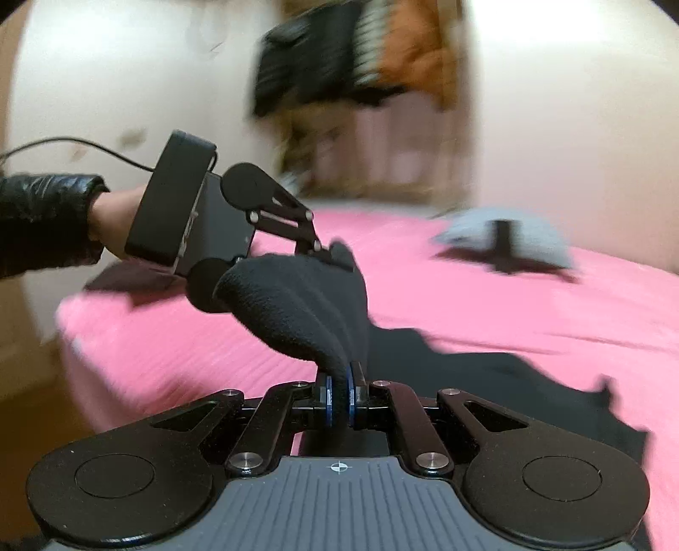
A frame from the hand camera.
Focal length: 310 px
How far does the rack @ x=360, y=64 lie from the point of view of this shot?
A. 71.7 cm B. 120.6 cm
B.
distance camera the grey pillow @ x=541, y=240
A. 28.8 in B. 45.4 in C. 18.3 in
A.
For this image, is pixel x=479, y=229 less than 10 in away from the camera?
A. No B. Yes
A.
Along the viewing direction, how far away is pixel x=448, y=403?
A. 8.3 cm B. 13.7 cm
A.
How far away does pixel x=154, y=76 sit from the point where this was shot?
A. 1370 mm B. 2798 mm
A.
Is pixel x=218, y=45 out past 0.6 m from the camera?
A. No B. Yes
B.
